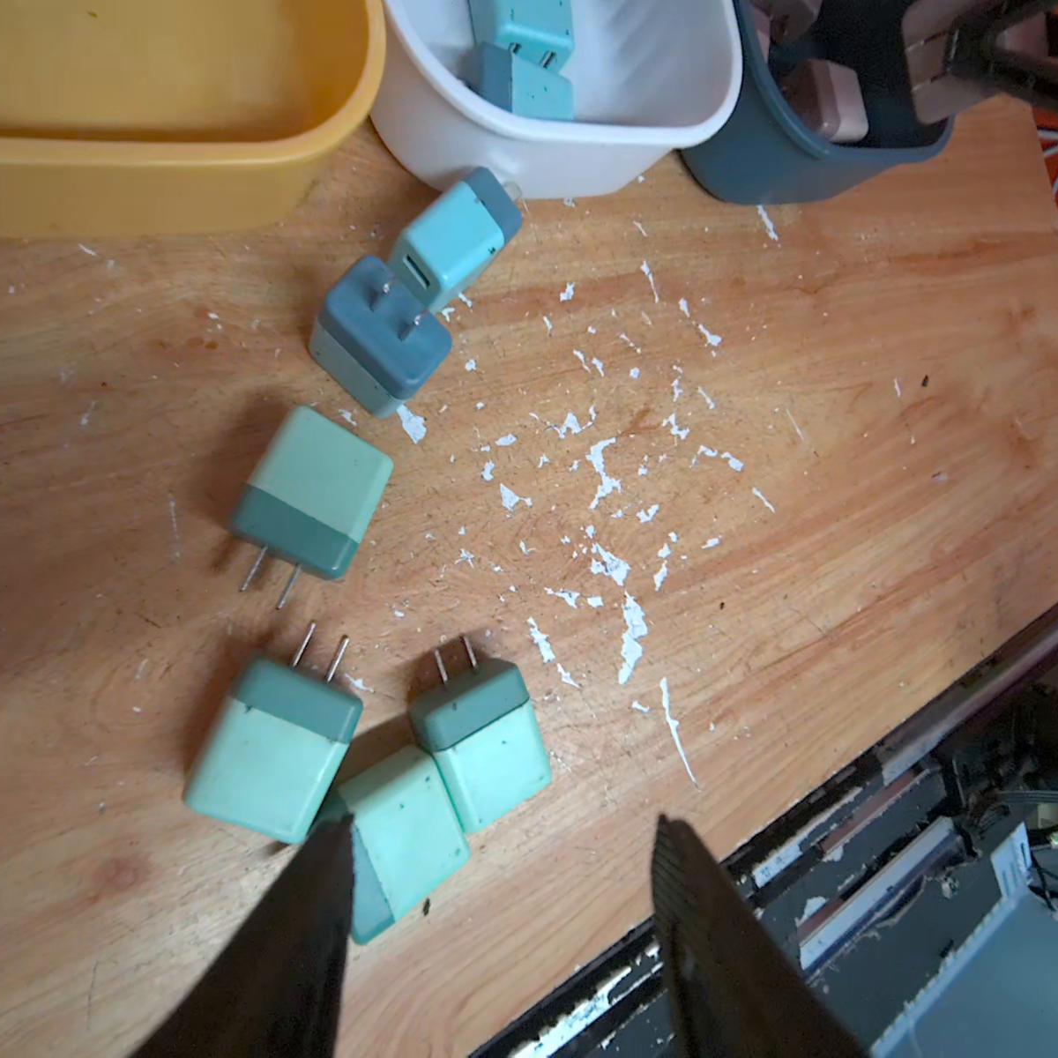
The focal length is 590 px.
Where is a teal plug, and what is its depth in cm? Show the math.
Pixel: (478, 729)
Opposite edges: (432, 754), (531, 702)
Size in the image = sqrt((531 - 432)**2 + (754 - 702)**2) = 112 px
Physical size ~ 4.0 cm
Depth = focal length * physical size / size in the image = 590 * 4.0 / 112 = 21.1 cm
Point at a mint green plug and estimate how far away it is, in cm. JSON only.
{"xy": [407, 839], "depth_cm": 19.9}
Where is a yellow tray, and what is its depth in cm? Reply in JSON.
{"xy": [19, 115], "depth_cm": 19.4}
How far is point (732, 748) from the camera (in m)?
0.298
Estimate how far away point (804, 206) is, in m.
0.367
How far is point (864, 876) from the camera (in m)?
0.335
